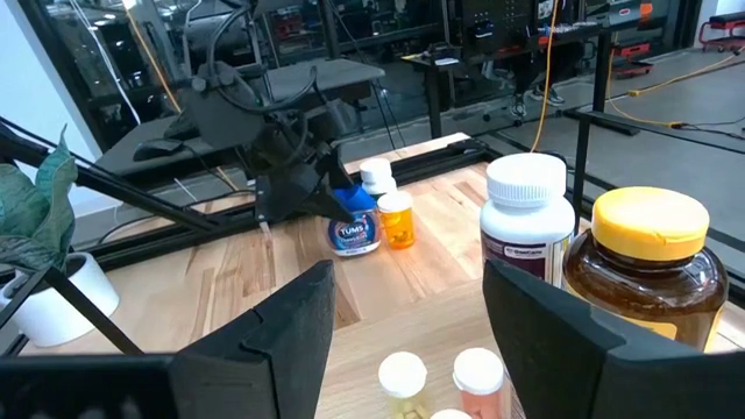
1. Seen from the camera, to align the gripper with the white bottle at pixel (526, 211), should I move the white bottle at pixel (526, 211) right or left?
left
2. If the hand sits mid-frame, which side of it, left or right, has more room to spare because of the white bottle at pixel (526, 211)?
left
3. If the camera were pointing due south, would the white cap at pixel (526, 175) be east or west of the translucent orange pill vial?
west
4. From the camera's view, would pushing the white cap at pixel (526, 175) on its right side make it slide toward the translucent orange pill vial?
yes
